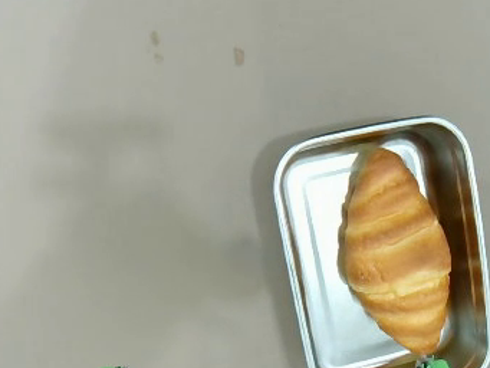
[request] Identify the direction, left or right, in which the bread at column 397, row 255 must move to be horizontally centred in the picture.
[reply] left
[request] Is the width of the bread over 10 cm? Answer yes or no.
[reply] no
